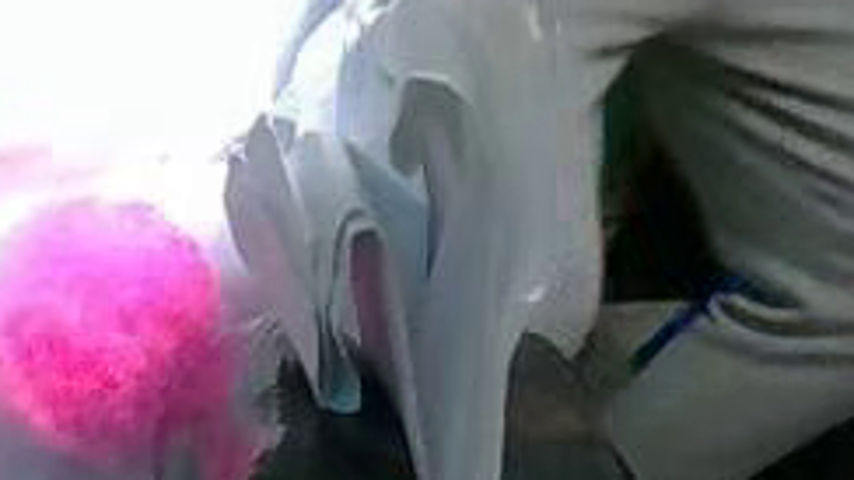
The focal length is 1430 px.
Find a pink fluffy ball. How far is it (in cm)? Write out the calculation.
Position in the image: (96, 324)
Endpoints: (103, 204), (103, 464)
Span in the image = 464 - 204 = 260 px
Real span ~ 2.1 cm
Depth = focal length * real span / span in the image = 1430 * 2.1 / 260 = 11.6 cm
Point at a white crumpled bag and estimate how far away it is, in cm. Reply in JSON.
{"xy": [103, 124], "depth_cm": 12.2}
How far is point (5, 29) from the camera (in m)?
0.124
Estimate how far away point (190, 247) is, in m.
0.117
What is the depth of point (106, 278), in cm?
11.6
